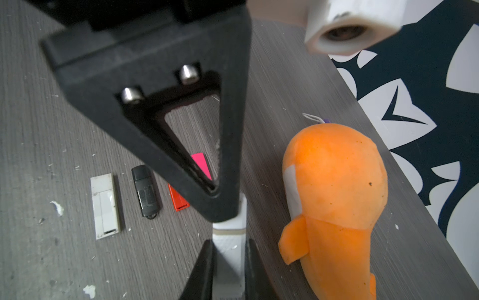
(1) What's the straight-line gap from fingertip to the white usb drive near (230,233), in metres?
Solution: That's about 0.012 m.
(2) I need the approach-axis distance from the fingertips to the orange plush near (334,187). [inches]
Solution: Roughly 2.7 in.
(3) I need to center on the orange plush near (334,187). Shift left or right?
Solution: Pretty sure it's right.
